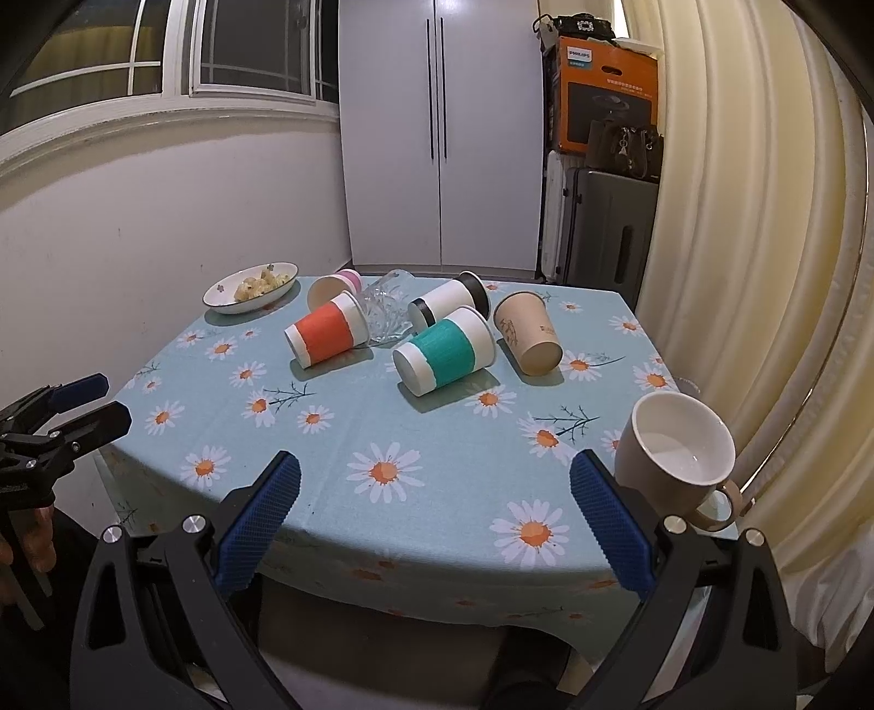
> What's the orange-sleeved cup's width?
The span of the orange-sleeved cup from edge to edge is 6.2 cm.
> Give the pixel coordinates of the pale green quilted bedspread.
The camera can't see the pale green quilted bedspread from here.
> At which pixel can you see the beige mug, and how far away, in cm?
(677, 456), 23.8 cm
> Do you have the brown paper cup in sight? (yes/no)
Yes
> Find a teal-sleeved cup. Give the pixel, then the depth in cm.
(444, 354), 32.8 cm
